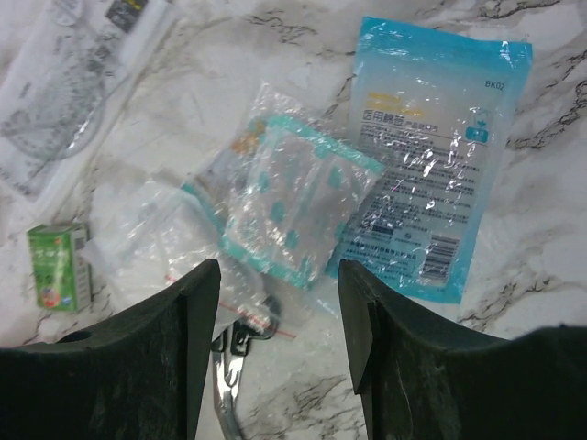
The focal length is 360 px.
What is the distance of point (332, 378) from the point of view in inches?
9.58

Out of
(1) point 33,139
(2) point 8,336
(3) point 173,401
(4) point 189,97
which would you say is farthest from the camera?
(2) point 8,336

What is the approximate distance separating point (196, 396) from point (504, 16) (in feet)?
0.78

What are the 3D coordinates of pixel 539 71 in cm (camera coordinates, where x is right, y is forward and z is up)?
(13.5, 19.7, 8.3)

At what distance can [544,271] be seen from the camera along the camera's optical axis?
0.695 feet

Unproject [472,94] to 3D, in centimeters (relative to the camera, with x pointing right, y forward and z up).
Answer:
(9.8, 19.8, 7.0)

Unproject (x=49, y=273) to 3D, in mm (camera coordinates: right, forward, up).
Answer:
(-167, 242, -35)

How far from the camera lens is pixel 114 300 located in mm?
262

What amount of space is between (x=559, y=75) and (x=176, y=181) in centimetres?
23.5

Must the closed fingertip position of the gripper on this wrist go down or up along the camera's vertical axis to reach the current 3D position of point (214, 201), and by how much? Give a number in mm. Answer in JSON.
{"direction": "up", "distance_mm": 31}

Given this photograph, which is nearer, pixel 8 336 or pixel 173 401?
pixel 173 401

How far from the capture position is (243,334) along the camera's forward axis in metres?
0.25

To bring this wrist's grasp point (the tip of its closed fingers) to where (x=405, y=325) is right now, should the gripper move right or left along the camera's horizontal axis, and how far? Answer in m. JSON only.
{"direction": "right", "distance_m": 0.031}

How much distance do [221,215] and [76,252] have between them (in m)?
0.11

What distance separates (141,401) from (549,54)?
0.24 m

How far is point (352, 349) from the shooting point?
0.12 m

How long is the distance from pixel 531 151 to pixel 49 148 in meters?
0.31

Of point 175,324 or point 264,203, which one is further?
point 264,203

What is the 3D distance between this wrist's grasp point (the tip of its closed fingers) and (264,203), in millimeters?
64

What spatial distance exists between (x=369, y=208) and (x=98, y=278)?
0.655 feet

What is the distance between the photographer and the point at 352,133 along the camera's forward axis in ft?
0.68

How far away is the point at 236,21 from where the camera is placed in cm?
21.9

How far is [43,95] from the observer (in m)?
0.24

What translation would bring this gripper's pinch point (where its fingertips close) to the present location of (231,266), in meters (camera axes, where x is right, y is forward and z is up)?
(-0.032, 0.073, -0.009)

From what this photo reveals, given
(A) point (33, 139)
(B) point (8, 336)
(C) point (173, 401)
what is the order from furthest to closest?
(B) point (8, 336) > (A) point (33, 139) > (C) point (173, 401)

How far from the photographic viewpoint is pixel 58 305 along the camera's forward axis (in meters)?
0.25

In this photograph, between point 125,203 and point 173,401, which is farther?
point 125,203
